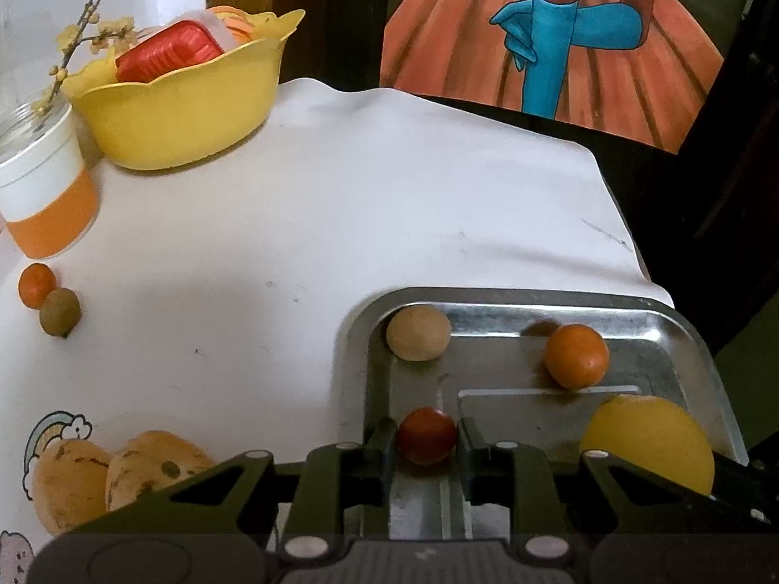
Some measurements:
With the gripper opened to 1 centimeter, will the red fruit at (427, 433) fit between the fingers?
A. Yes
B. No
B
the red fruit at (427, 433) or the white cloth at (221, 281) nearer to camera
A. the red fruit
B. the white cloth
A
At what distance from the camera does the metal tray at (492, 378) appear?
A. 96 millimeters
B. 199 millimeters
B
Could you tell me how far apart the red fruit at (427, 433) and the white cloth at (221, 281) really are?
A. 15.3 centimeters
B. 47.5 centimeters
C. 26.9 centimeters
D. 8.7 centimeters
A
